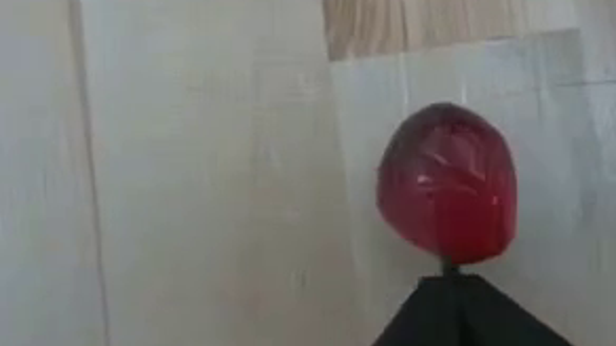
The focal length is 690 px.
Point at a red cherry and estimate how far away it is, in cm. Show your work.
Location: (448, 167)
Edge pixels: (386, 150), (516, 215)
Size in the image = √((516 − 386)² + (215 − 150)²) = 145 px
True size ≈ 2.2 cm
Distance = focal length × true size ÷ size in the image = 690 × 2.2 ÷ 145 = 10.5 cm
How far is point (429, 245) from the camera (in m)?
0.102
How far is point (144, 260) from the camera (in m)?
0.117
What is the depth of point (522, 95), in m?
0.116
